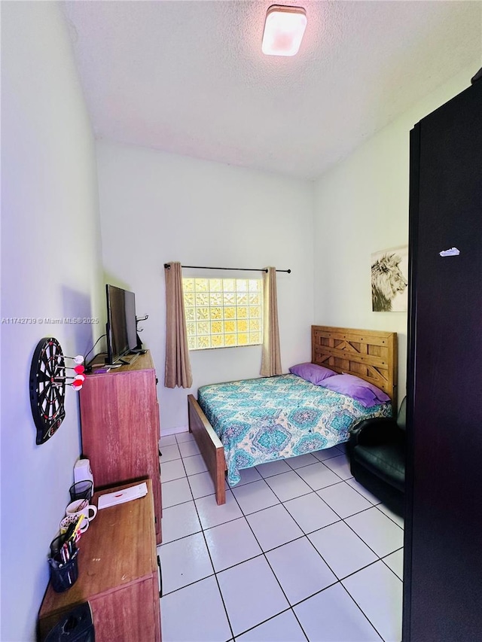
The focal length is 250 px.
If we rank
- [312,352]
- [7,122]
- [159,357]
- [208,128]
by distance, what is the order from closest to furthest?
1. [7,122]
2. [208,128]
3. [159,357]
4. [312,352]

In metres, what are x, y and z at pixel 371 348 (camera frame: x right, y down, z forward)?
(1.47, 0.31, 2.82)

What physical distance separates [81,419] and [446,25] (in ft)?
11.0

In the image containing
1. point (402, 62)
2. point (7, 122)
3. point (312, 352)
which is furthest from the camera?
point (312, 352)

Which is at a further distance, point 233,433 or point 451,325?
point 233,433

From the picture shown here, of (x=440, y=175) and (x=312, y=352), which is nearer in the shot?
(x=440, y=175)

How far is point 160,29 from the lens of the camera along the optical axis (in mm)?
1624

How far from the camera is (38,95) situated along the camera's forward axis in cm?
102

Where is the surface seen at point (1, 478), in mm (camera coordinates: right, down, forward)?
(-579, 380, 603)

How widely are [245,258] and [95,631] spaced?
325 centimetres

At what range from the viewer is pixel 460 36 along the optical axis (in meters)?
1.71

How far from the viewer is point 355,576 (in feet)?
4.64

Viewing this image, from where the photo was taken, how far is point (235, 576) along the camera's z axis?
1433 mm

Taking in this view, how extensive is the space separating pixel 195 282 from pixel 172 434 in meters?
1.94

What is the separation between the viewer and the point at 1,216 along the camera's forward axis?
680 mm

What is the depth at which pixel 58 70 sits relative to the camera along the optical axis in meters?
1.33

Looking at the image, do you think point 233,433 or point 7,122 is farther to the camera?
point 233,433

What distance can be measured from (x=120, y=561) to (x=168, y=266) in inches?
102

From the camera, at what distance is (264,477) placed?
231 centimetres

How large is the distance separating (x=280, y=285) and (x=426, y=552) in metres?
3.06

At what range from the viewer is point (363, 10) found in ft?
5.04

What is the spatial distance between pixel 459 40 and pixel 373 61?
0.54m

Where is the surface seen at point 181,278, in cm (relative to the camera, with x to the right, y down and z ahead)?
(-72, -52, 303)
